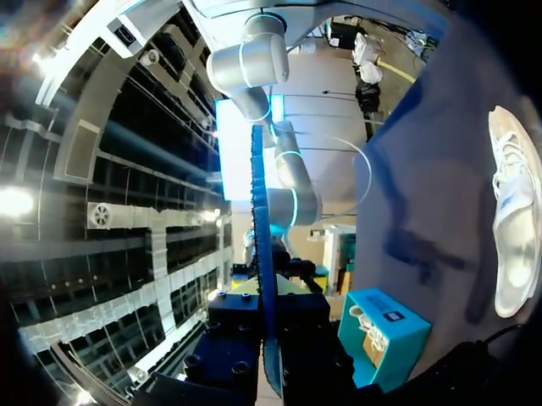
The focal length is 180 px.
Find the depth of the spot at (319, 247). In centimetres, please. 222.9 cm
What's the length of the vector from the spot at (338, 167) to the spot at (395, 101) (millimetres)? 1104 mm
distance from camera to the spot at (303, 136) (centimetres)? 209.3 cm
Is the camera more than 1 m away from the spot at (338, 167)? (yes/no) yes
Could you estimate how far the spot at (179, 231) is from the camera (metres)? 5.268 m
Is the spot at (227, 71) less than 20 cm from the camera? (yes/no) no
